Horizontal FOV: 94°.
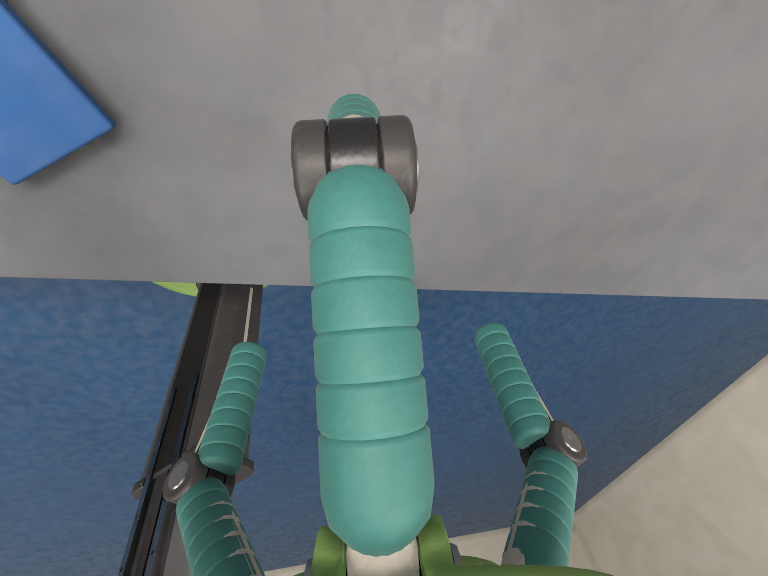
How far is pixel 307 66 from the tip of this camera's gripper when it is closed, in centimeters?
21.0

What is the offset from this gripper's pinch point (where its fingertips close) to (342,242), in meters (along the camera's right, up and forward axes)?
(0.001, 0.005, -0.091)

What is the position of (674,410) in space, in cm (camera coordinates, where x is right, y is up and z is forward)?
(245.2, -103.4, 304.1)

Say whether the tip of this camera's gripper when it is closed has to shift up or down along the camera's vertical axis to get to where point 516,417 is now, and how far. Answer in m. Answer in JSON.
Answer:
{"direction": "down", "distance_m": 0.043}

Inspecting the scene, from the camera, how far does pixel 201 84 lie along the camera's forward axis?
25.4 cm

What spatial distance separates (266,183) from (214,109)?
0.064 metres

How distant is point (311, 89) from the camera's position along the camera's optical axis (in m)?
0.269

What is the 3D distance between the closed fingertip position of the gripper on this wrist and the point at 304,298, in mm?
1396

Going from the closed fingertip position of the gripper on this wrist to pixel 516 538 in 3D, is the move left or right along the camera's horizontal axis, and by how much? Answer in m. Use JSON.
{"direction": "right", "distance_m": 0.038}

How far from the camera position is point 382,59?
0.267 metres

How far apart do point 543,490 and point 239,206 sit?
0.992ft

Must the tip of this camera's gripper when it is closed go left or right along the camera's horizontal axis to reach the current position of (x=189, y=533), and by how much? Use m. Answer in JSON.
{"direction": "left", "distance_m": 0.044}

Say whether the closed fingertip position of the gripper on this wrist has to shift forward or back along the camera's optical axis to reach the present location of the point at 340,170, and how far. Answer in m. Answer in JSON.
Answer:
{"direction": "back", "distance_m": 0.088}

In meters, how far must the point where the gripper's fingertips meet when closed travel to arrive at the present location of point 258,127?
0.212

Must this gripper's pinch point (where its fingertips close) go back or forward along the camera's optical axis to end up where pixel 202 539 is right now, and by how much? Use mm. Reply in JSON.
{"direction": "back", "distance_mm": 43}

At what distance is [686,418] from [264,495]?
361.0cm

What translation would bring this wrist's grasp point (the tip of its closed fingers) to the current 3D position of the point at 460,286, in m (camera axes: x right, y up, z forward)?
(0.097, 0.002, 0.296)

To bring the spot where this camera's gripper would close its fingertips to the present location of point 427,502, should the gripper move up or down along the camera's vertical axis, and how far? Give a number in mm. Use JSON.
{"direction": "down", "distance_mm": 24}

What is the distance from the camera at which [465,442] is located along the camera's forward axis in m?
2.623

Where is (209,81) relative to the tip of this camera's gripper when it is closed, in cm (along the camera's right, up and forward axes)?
(-11.7, 14.5, 12.1)
